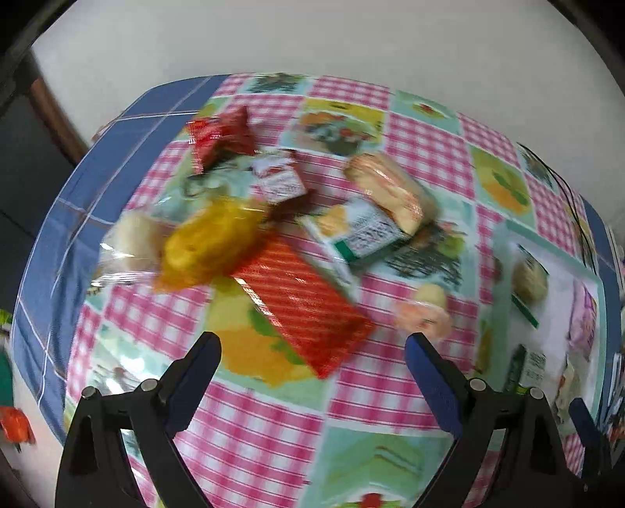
For this photo, is the desk at pixel (250, 442) or the tan wrapped roll at pixel (391, 192) closer to the camera?
Answer: The desk is closest.
Estimate the distance between the camera and the green-and-white carton-like pack at pixel (363, 235).
Answer: That's 18.3 cm.
Judging by depth only, is point (438, 226) nearer to the viewer than the crinkly yellow cellophane bag at pixel (213, 242)? Answer yes or no.
Answer: No
At what distance from the camera does point (420, 210) appear?
Answer: Depth: 18.1 cm.
Give the depth of the peach lid at pixel (424, 313) relative to the camera.
Answer: Roughly 15.4 cm from the viewpoint.
